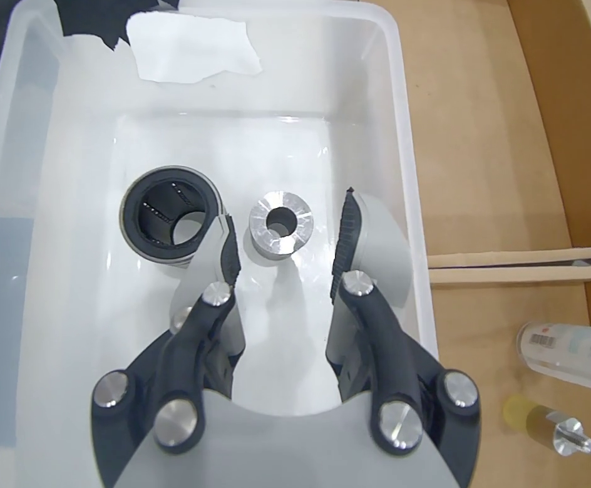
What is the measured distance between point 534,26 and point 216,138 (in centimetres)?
33.1

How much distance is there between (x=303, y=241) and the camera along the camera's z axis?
0.18 meters

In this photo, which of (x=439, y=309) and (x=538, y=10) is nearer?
(x=439, y=309)

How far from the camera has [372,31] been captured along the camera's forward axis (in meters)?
0.15

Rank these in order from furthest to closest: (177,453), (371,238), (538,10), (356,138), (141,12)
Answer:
(538,10)
(356,138)
(141,12)
(371,238)
(177,453)

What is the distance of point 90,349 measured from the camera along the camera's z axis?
8.09 inches

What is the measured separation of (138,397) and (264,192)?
177 millimetres

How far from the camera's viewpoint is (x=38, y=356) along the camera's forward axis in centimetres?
20.1

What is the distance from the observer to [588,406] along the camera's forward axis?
23.6cm

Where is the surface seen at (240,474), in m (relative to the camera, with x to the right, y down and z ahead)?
(-0.010, 0.040, 0.054)

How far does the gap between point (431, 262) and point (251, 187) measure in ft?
0.46

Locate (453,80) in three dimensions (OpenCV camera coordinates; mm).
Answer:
(148, -153, 261)

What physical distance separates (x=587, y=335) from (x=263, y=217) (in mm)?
224

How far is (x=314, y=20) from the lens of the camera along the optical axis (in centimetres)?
15.2

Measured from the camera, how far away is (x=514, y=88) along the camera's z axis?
268 millimetres

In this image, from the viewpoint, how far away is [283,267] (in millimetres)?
227

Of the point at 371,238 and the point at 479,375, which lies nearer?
the point at 371,238

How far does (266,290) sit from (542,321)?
229 mm

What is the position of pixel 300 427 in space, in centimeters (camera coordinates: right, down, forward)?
(0.1, 3.6, 6.0)

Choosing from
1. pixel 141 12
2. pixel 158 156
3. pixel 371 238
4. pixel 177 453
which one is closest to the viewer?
pixel 177 453

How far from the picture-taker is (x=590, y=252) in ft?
0.59

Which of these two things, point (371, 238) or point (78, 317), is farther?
point (78, 317)

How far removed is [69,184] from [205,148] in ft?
0.33
